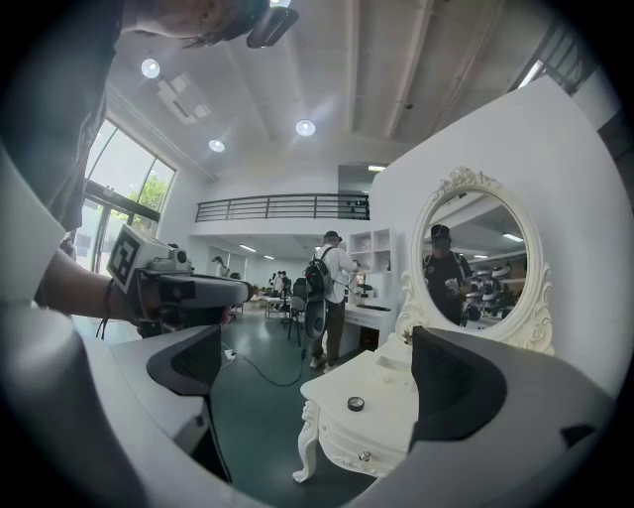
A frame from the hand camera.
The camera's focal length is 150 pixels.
**Question:** How far from the camera would you say the backpack located at (326, 288) is? Reply in plain English.
**Answer:** Maybe 1.72 metres.

**Question:** how far away is the backpack located at (326, 288) from the vanity located at (317, 382)
Reply in plain English.
**Answer:** It's about 1.29 metres.

**Question:** Can you tell if the vanity located at (317, 382) is more than 0.29 metres away from the camera? Write 1 for yes and 0 for no.
**Answer:** 1

**Question:** Measure the straight-line distance from the point at (243, 224) to the point at (300, 159). Reply in plain English.
**Answer:** ~2.81 metres

**Question:** In this photo, does the point at (243, 224) lie less than 6 metres from the point the shot was taken from? Write 1 for yes and 0 for no.
**Answer:** 1

**Question:** What is the distance between the camera and the point at (192, 165)? Reply in plain English.
**Answer:** I'd estimate 3.83 metres.

**Question:** dist the point at (269, 175) to the point at (406, 316)? Reply in plain English.
**Answer:** 5.15 metres

**Question:** Distance from the point at (192, 165) to the point at (362, 143)? Reply in plain English.
**Answer:** My estimate is 5.82 metres.

